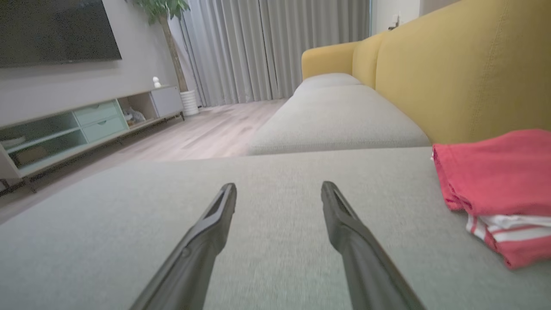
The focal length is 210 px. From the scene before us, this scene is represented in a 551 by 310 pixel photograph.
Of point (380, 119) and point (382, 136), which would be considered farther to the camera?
point (380, 119)

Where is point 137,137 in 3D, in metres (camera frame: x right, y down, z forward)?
(-1.648, -0.415, 2.504)

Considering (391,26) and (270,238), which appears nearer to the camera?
(270,238)

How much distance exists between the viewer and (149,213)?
12.40 inches

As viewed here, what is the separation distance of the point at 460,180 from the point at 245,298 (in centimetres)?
27.2

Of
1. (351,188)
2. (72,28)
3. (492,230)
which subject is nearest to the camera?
(492,230)

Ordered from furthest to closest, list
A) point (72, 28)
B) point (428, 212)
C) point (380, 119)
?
point (72, 28) > point (380, 119) > point (428, 212)

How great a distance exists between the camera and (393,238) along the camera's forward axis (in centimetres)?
21.4

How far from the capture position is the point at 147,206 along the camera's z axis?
33.2 cm

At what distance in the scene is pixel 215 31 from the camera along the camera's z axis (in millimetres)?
3437

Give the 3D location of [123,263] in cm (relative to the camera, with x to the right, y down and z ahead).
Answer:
(-17.6, 10.6, 23.8)

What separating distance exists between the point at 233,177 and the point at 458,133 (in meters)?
0.581

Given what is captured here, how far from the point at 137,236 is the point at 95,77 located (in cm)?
281.4

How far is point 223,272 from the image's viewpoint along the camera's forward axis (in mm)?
209

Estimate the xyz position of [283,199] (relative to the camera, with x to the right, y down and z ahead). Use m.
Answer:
(0.011, 0.039, 0.292)

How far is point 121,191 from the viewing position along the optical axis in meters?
0.408

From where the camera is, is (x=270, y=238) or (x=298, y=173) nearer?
(x=270, y=238)

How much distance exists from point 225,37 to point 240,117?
67.44 inches

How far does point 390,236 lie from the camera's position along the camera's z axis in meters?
0.217

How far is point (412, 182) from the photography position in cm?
29.5

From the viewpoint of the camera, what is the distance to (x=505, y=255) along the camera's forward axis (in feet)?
0.562

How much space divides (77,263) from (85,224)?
0.294 ft

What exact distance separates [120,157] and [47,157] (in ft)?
1.623
